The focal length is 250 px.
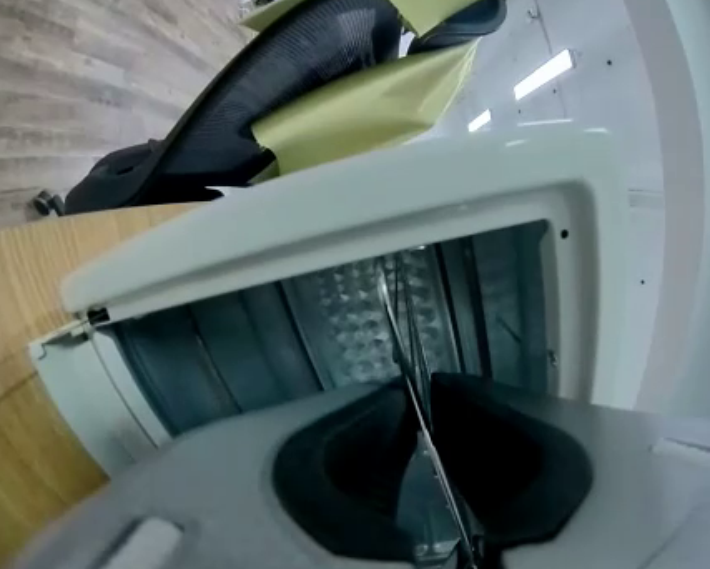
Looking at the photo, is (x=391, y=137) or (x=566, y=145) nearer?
(x=566, y=145)

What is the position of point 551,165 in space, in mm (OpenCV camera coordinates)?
(51, -32, 49)

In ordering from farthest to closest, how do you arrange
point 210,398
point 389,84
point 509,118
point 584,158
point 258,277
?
1. point 509,118
2. point 389,84
3. point 210,398
4. point 258,277
5. point 584,158

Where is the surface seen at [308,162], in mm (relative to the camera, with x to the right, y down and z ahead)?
(-110, -262, 522)

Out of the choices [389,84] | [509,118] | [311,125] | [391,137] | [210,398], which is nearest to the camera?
[210,398]

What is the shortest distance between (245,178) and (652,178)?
3128 millimetres

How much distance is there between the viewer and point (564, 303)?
0.069 m

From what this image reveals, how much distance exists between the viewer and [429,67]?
0.292m

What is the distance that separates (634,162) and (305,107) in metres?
3.078

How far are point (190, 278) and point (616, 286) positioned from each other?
14.1cm

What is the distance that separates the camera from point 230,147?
1.194ft

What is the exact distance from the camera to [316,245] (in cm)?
6.9

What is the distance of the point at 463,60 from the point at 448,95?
12.2 centimetres

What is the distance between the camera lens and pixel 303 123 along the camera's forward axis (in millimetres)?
362

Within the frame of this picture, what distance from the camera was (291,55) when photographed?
0.223 metres

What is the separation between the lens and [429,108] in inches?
17.13

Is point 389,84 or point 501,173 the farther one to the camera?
point 389,84

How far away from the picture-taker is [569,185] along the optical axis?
1.99 inches

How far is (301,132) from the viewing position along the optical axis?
0.395 meters

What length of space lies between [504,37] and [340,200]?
4.592m

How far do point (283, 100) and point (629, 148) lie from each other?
10.215ft

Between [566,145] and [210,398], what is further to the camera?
[210,398]

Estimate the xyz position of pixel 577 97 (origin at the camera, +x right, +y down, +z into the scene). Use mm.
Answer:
(2420, -2146, 1652)
